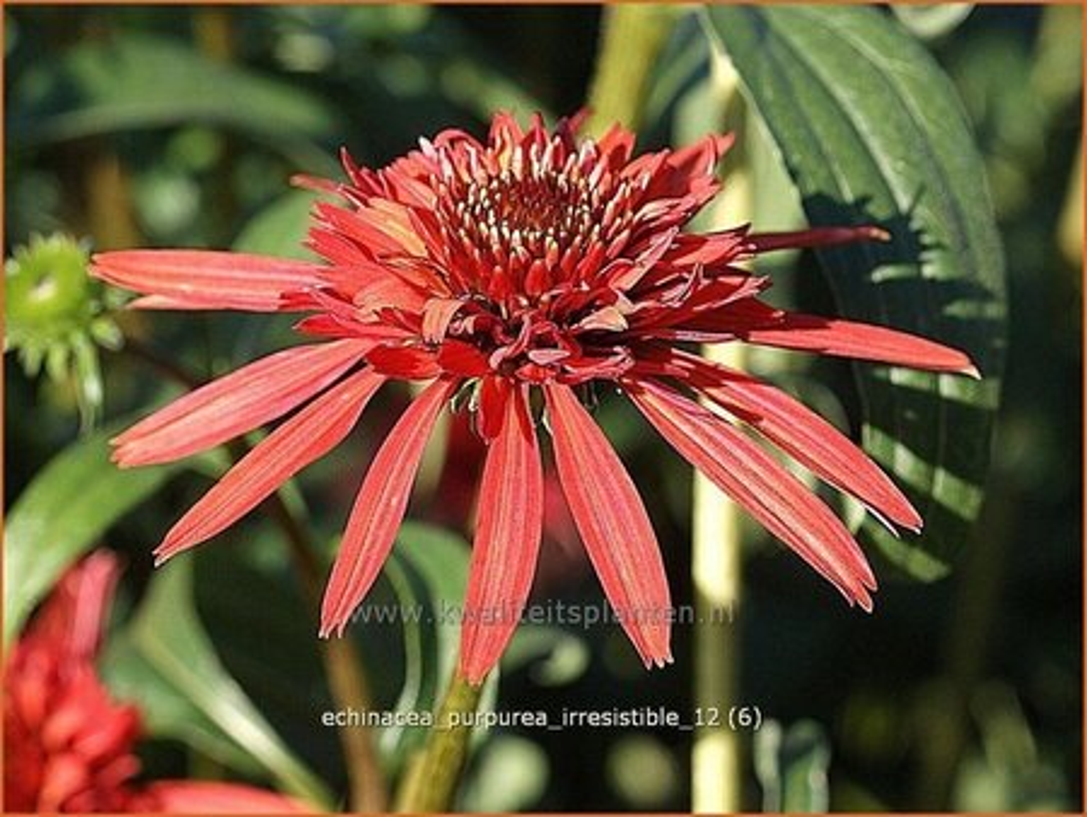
the red petal at (503,540) range from camera: 32.7 centimeters
farther object (the point at (317,692) | the point at (892,250)): the point at (317,692)
the point at (880,167) distance from viewpoint: 38.2 centimeters
